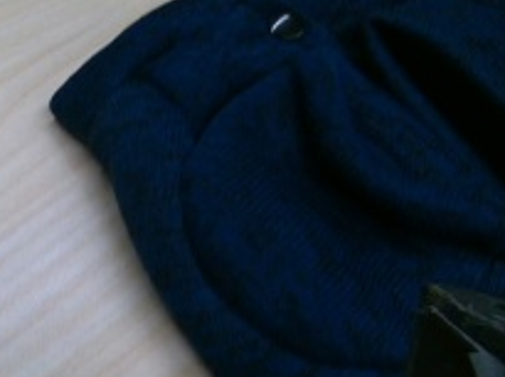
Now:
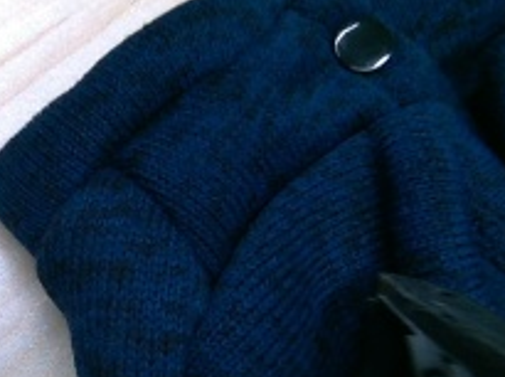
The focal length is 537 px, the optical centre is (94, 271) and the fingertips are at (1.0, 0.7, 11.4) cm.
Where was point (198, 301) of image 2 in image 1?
[188, 139]
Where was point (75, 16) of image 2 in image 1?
[105, 21]
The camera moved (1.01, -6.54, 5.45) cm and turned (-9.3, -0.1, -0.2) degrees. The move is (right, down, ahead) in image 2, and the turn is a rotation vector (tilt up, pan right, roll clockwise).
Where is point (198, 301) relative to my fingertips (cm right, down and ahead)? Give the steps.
Match in image 1: (188, 139)
Lens distortion: small
Without the rotation = (188, 139) rotated by (9.3, 0.1, 0.2) degrees = (195, 42)
Parallax in y = 42 - 301 = -259 px
Pixels from centre = 42 - 271 = -229 px
Depth = (focal length · move down - pixels from centre · move ahead) / parallax = (537 · (-6.54) - (-229) · 5.45) / (-259) = (-3511.98 - (-1248.05)) / (-259) = -2263.93 / (-259) = 8.7 cm
Right of the camera = (x - centre x) · depth / focal length = (198 - 94) · 8.7 / 537 = 1.7 cm
Down from the camera = (y - centre y) · depth / focal length = (301 - 271) · 8.7 / 537 = 0.5 cm
From the fingertips = (right, down, depth) - fingertips = (1.7, 0.5, 8.7) - (1.0, 0.7, 11.4) = (0.7, -0.2, -2.7) cm
Between the fingers? maybe
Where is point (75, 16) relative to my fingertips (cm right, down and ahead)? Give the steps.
Match in image 1: (105, 21)
Lens distortion: small
Without the rotation = (105, 21) rotated by (9.3, 0.1, 0.2) degrees = (108, -95)
Parallax in y = -95 - 16 = -111 px
Pixels from centre = -95 - 271 = -366 px
Depth = (focal length · move down - pixels from centre · move ahead) / parallax = (537 · (-6.54) - (-366) · 5.45) / (-111) = (-3511.98 - (-1994.7)) / (-111) = -1517.28 / (-111) = 13.7 cm
Right of the camera = (x - centre x) · depth / focal length = (75 - 94) · 13.7 / 537 = -0.5 cm
Down from the camera = (y - centre y) · depth / focal length = (16 - 271) · 13.7 / 537 = -6.5 cm
From the fingertips = (right, down, depth) - fingertips = (-0.5, -6.5, 13.7) - (1.0, 0.7, 11.4) = (-1.5, -7.2, 2.3) cm
Between the fingers? no
